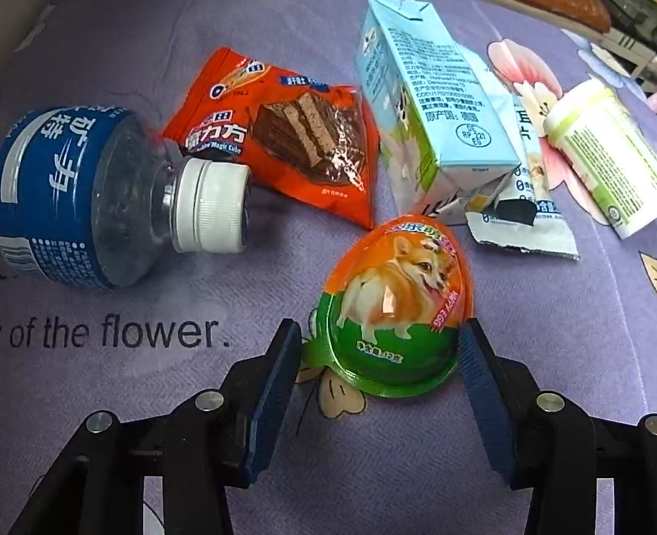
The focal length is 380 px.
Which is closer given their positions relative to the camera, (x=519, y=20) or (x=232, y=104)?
(x=232, y=104)

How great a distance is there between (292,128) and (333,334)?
0.078 metres

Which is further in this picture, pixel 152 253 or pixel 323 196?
pixel 323 196

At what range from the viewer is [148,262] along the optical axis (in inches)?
4.81

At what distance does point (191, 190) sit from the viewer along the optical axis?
11.1 centimetres

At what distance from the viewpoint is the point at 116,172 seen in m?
0.098

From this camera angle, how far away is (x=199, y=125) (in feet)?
0.443

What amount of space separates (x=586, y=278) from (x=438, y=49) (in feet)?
0.465

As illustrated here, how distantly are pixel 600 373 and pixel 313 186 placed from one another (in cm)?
16.2

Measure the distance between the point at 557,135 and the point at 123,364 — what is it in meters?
0.250

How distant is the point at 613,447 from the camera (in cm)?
6.0

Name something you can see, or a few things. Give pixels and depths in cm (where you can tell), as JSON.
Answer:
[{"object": "light blue carton", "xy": [432, 110], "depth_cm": 13.2}, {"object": "water bottle", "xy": [76, 197]}, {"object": "orange wafer wrapper", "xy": [288, 128], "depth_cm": 14.0}, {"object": "white jar", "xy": [613, 153], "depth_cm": 16.0}, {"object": "torn sachet", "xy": [519, 216], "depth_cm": 15.6}, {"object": "purple floral cloth", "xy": [388, 484], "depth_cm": 12.3}]

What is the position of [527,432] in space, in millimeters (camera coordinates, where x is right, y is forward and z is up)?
(41, 68, -36)

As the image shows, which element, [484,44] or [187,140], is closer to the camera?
[187,140]

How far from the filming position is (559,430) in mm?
63

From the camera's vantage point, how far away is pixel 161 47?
195 millimetres

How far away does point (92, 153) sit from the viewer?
0.303 feet

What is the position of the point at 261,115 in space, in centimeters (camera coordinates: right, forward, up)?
(-2.6, 13.4, 5.6)
